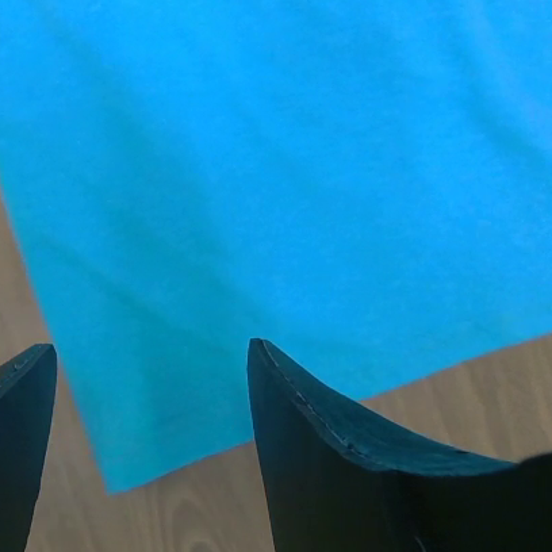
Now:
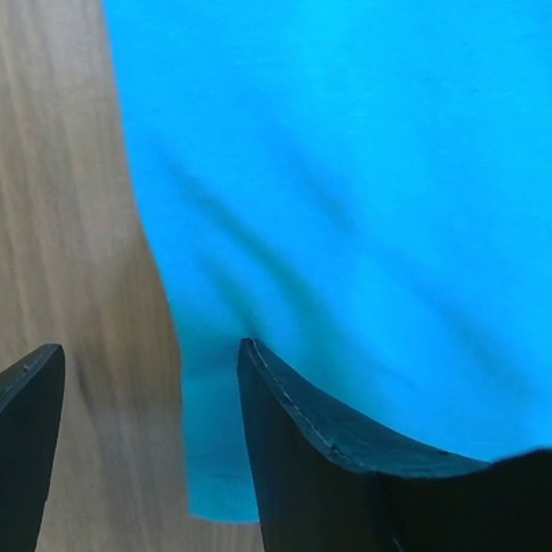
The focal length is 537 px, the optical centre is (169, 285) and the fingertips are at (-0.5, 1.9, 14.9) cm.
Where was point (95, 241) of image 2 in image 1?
[6, 308]
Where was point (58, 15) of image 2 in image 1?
out of view
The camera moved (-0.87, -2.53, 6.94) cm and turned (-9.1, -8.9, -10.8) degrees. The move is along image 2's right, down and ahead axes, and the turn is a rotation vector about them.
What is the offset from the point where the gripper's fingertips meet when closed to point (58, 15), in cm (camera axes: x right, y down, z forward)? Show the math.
In image 1: out of view, so can't triangulate
Depth by eye ~ 13.9 cm
Right of the camera = (x - centre x) * depth / focal length = (58 - 169) * 13.9 / 537 = -2.9 cm
Down from the camera = (y - centre y) * depth / focal length = (15 - 285) * 13.9 / 537 = -7.0 cm
From the fingertips = (right, down, depth) - fingertips = (-2.9, -7.0, 13.9) - (-0.5, 1.9, 14.9) = (-2.4, -8.9, -1.0) cm
Between the fingers? no
